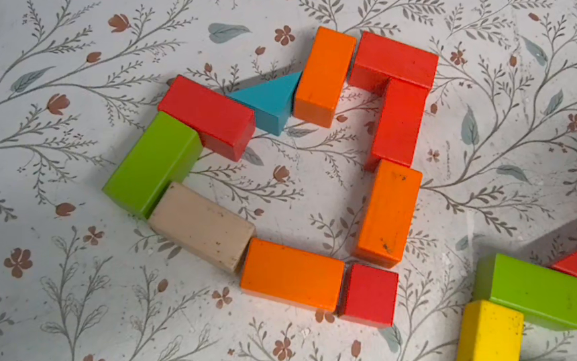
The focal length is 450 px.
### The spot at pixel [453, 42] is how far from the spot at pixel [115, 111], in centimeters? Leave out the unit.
26.9

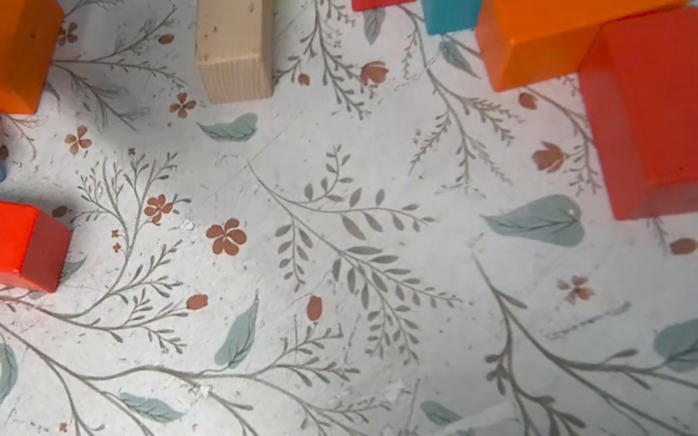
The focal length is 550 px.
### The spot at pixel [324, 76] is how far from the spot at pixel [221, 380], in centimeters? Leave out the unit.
13.4

